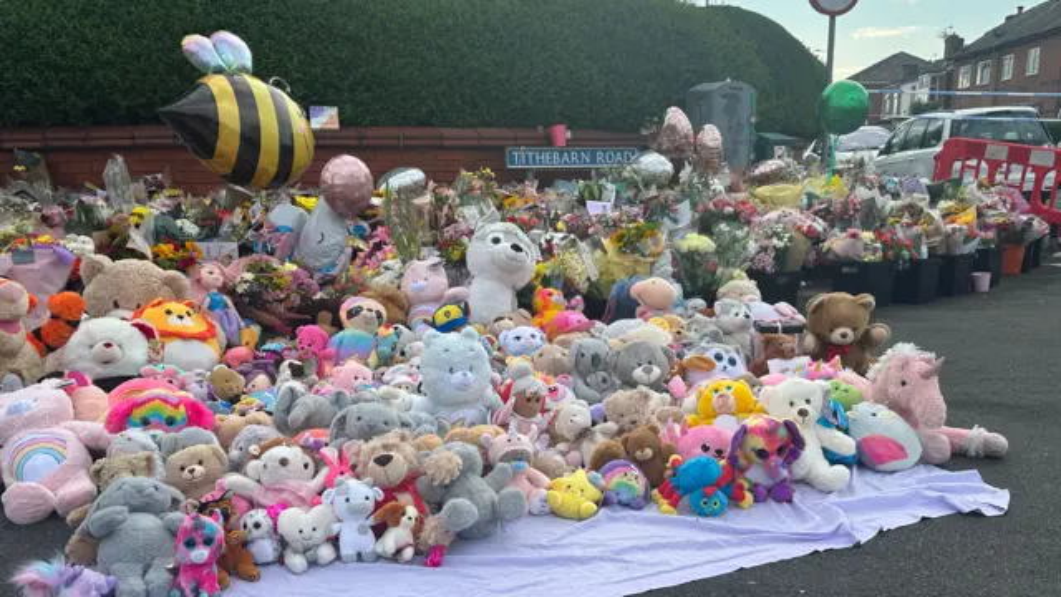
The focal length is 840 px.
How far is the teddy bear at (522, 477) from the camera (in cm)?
335.7
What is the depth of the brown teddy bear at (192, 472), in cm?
320.5
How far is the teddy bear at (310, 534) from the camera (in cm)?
299.0
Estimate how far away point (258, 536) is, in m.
2.971
